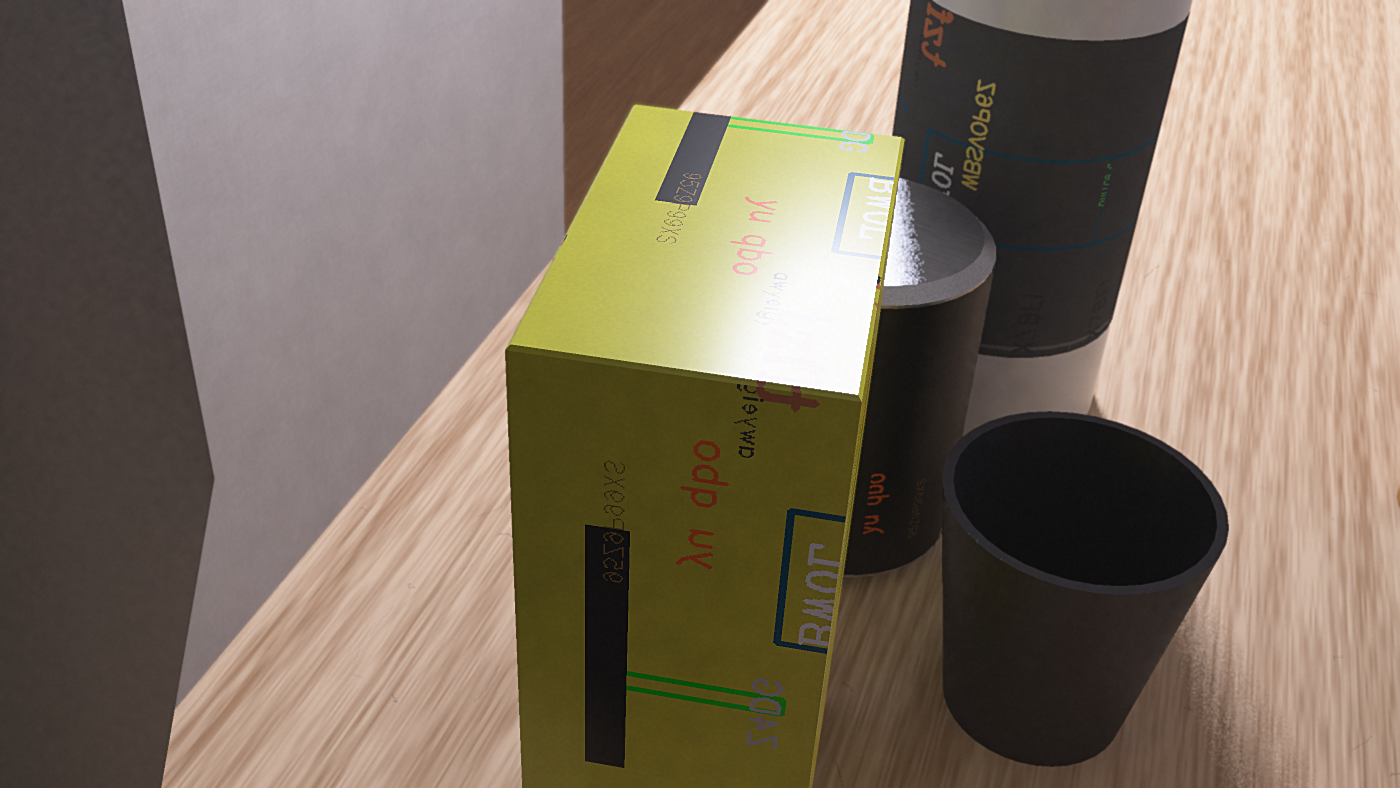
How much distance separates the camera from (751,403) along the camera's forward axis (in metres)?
0.246

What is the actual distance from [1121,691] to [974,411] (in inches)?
5.85

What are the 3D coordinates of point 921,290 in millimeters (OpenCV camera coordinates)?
(61, -29, 406)

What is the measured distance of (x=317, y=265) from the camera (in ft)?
3.204

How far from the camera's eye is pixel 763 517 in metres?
0.260

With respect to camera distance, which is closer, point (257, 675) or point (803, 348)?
point (803, 348)

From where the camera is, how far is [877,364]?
0.415 meters

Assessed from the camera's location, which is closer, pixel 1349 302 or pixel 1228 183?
pixel 1349 302

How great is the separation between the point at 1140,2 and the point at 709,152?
0.188 metres

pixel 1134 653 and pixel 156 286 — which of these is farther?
pixel 1134 653

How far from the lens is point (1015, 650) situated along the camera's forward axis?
38.1 cm

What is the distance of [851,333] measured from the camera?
257 millimetres

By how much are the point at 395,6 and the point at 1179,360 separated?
629mm

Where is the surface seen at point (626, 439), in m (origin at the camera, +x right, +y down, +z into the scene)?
(-0.013, 0.008, 0.255)

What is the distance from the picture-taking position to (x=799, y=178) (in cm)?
30.3

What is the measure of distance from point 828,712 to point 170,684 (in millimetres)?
188

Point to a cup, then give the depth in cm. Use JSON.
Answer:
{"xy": [1072, 521], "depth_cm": 42.8}

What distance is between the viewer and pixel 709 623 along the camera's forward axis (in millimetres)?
278
